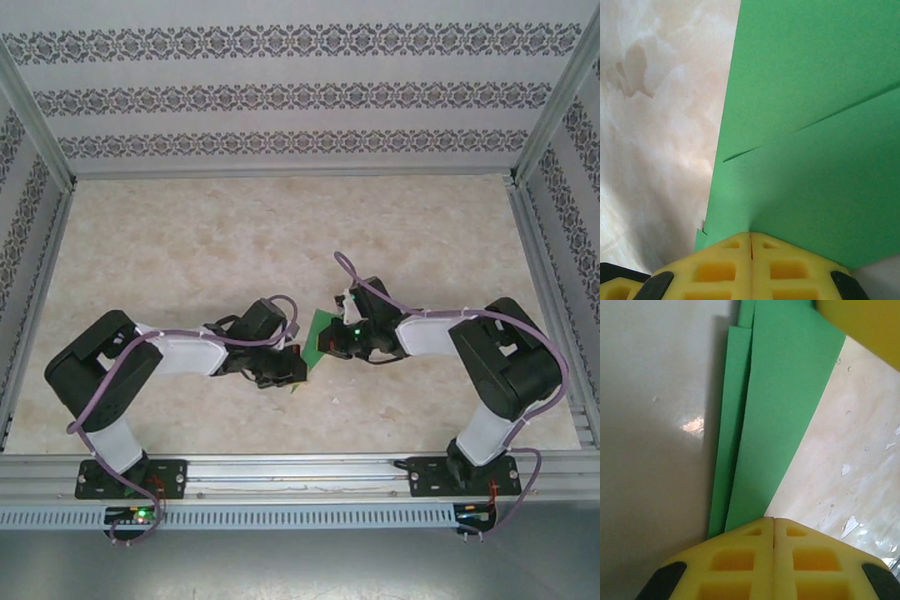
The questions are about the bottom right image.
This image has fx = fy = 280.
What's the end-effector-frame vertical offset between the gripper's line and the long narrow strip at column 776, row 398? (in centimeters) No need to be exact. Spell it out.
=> up by five centimetres
